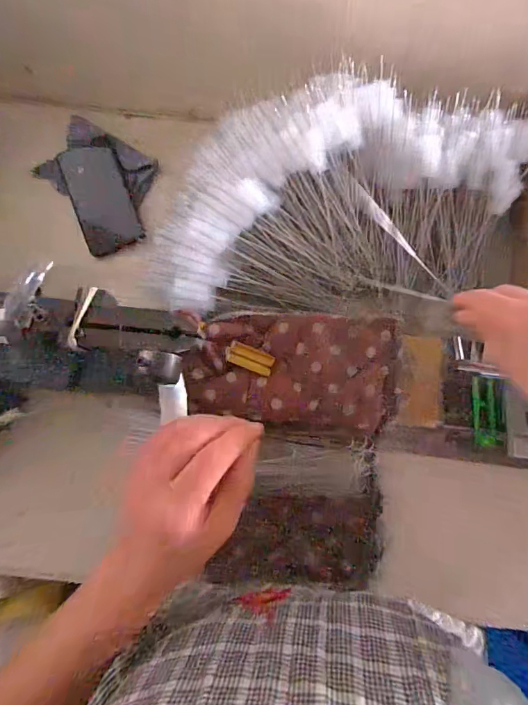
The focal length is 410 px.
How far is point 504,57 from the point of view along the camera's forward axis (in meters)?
0.500

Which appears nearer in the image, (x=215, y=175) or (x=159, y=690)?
(x=159, y=690)

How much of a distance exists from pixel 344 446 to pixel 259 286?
8.04 inches

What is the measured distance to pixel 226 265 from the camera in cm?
45.3

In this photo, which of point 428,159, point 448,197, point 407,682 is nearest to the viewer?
point 407,682

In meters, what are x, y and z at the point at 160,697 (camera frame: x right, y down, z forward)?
(-0.058, 0.196, 0.254)

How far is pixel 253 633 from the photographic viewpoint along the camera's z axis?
0.961 feet

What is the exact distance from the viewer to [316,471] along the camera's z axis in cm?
45.1

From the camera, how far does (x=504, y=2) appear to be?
1.491ft

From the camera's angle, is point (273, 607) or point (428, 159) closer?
point (273, 607)

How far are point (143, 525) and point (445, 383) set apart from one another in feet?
1.138

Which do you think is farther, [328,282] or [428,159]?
[328,282]

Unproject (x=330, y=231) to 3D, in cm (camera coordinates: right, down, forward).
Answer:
(7.8, -14.1, 46.1)

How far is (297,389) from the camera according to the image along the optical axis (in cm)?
45.1

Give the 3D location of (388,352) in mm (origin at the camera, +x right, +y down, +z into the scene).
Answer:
(139, -1, 447)

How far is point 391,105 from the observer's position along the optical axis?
1.310 ft

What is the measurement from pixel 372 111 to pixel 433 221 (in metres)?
0.147

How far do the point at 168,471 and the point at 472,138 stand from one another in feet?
1.474

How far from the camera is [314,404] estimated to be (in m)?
0.450

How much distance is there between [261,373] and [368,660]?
259 mm

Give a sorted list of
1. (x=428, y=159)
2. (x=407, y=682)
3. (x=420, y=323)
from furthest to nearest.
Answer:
1. (x=420, y=323)
2. (x=428, y=159)
3. (x=407, y=682)

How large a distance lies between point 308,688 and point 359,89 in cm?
48.0

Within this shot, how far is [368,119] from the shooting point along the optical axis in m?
0.403
